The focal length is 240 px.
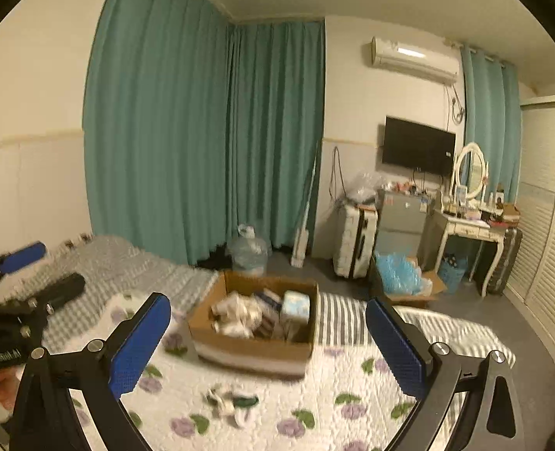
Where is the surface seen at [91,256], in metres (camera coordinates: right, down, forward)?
(-0.671, 0.113, 0.670)

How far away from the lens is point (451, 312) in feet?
4.69

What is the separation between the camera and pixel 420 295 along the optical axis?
52.63 inches

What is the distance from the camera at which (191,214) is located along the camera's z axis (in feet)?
5.84

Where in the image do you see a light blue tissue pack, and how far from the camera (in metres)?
[295,305], 0.429 metres

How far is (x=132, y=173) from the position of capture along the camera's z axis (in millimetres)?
1113

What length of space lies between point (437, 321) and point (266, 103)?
2.16m

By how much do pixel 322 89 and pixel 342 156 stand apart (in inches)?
25.48

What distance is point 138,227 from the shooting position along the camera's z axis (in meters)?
1.22

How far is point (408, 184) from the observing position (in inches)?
72.80

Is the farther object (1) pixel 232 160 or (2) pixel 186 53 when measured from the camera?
(1) pixel 232 160

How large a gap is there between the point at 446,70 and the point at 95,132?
2.60m

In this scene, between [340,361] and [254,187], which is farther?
[254,187]

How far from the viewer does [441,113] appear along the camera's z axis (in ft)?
5.42

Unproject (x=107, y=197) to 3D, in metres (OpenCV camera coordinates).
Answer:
(-0.851, -0.145, 0.974)

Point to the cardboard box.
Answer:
(253, 349)

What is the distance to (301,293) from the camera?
20.14 inches

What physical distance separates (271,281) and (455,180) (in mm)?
2126

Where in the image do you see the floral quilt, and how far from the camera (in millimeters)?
(319, 405), 332 millimeters

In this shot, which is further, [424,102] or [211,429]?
[424,102]
